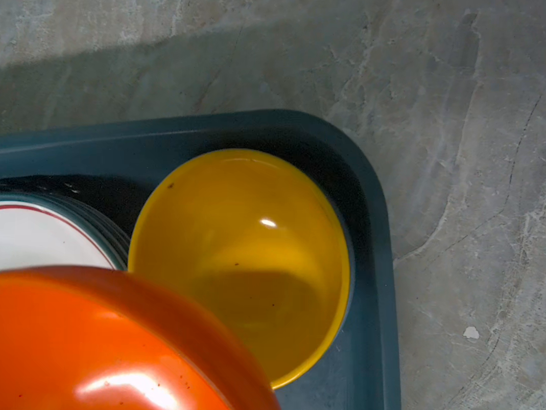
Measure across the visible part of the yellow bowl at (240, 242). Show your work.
Actual size ≈ 10.4 cm
Edge pixels: (164, 179), (341, 323)
Size in the image = √((341 - 164)² + (323 - 179)²) = 228 px
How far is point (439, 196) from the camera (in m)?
0.21
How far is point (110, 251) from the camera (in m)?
0.20
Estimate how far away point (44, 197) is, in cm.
20.4
